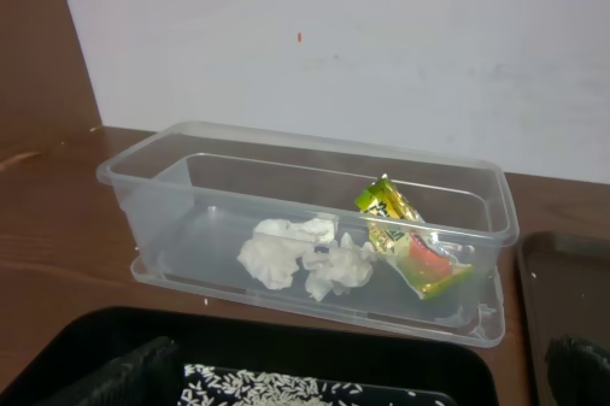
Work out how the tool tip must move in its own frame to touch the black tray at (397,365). right 2.4 cm, down 13.6 cm, forward 12.4 cm
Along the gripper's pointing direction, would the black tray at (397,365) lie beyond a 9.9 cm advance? yep
